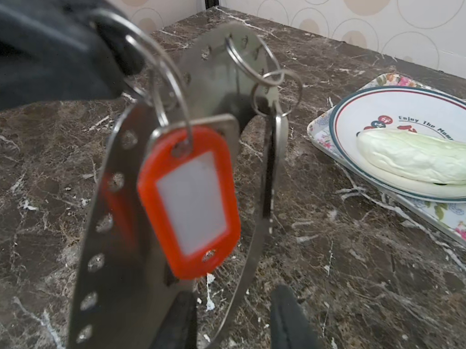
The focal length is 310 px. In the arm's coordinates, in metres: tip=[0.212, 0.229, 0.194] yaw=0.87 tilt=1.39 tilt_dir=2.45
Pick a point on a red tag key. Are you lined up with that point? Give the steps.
Red tag key: pixel (192, 202)
Going straight down, the gripper lands at: (234, 306)
Error right in the picture: about -0.006 m
Error up in the picture: about -0.001 m
Picture right, in the arm's axes = (cos(yaw), sin(yaw)) = (cos(0.87), sin(0.87)) = (0.645, 0.764)
Picture up, in the arm's axes = (-sin(yaw), cos(yaw)) = (-0.764, 0.645)
Move = error right * picture right + error up * picture up = -0.006 * (0.645, 0.764) + (-0.001) * (-0.764, 0.645) = (-0.003, -0.005) m
Target = tip + move = (0.212, 0.229) + (-0.003, -0.005) = (0.209, 0.224) m
Length of the move = sqrt((-0.003)^2 + (-0.005)^2) = 0.006 m
Lined up (within 0.02 m)? 0.006 < 0.02, so yes
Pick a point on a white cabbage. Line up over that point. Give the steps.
White cabbage: pixel (426, 155)
Going straight down, the gripper lands at: (234, 306)
Error right in the picture: about 0.190 m
Error up in the picture: about 0.194 m
Picture right, in the arm's axes = (cos(yaw), sin(yaw)) = (cos(0.87), sin(0.87)) = (0.645, 0.764)
Picture up, in the arm's axes = (-sin(yaw), cos(yaw)) = (-0.764, 0.645)
Move = error right * picture right + error up * picture up = 0.190 * (0.645, 0.764) + 0.194 * (-0.764, 0.645) = (-0.026, 0.270) m
Target = tip + move = (0.212, 0.229) + (-0.026, 0.270) = (0.186, 0.499) m
Length of the move = sqrt((-0.026)^2 + 0.270^2) = 0.271 m
Lined up already (within 0.02 m)? 0.271 >= 0.02, so no
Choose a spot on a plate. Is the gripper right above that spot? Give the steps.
Plate: pixel (411, 107)
Going straight down, the gripper lands at: (234, 306)
Error right in the picture: about 0.238 m
Error up in the picture: about 0.318 m
Picture right, in the arm's axes = (cos(yaw), sin(yaw)) = (cos(0.87), sin(0.87)) = (0.645, 0.764)
Picture up, in the arm's axes = (-sin(yaw), cos(yaw)) = (-0.764, 0.645)
Move = error right * picture right + error up * picture up = 0.238 * (0.645, 0.764) + 0.318 * (-0.764, 0.645) = (-0.089, 0.387) m
Target = tip + move = (0.212, 0.229) + (-0.089, 0.387) = (0.123, 0.616) m
Length of the move = sqrt((-0.089)^2 + 0.387^2) = 0.397 m
Lined up (within 0.02 m)? 0.397 >= 0.02, so no
